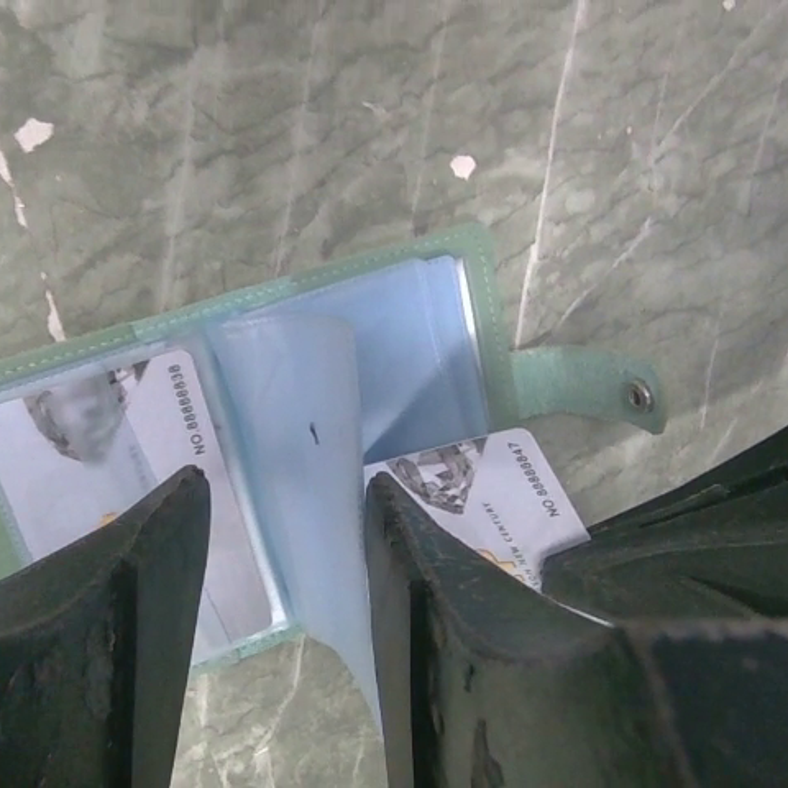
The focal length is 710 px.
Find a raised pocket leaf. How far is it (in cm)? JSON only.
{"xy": [302, 394], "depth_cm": 18.2}
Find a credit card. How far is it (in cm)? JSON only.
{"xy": [54, 452], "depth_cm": 18.5}
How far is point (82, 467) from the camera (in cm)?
18.7
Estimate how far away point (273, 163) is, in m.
0.18
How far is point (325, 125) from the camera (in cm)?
18.6
